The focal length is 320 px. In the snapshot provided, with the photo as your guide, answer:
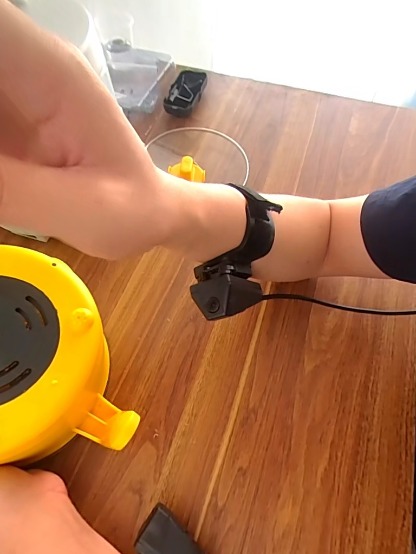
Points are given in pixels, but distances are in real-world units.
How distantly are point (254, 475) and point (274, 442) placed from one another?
0.036m

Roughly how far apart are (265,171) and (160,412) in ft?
1.229

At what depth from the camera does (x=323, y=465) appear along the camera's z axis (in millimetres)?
303

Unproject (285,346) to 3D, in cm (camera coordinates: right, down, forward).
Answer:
(8.7, 7.8, 35.9)

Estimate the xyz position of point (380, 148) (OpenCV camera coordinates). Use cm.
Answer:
(27.6, -20.6, 51.1)

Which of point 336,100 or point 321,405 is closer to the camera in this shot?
point 321,405

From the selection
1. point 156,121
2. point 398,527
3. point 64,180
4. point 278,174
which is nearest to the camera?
point 64,180

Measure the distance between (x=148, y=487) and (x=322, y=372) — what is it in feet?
0.679

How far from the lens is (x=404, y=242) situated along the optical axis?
262 millimetres

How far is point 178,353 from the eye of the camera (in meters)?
0.357

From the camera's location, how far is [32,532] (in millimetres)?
224

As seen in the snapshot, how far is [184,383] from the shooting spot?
0.341m

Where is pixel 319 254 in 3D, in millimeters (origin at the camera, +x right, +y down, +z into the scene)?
(110, -22, 314)

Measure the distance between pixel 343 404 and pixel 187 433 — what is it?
0.530 ft

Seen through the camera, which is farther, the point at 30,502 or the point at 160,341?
the point at 160,341

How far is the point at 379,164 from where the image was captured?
495 mm

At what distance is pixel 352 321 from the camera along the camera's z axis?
0.369m

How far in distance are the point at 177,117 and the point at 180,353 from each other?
41.7cm

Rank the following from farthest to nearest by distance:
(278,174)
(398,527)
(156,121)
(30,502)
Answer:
1. (156,121)
2. (278,174)
3. (398,527)
4. (30,502)

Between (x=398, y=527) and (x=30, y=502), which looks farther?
(x=398, y=527)

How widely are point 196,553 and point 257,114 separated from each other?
606 mm

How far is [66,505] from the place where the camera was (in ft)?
0.844

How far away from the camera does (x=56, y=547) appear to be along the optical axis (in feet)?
0.735
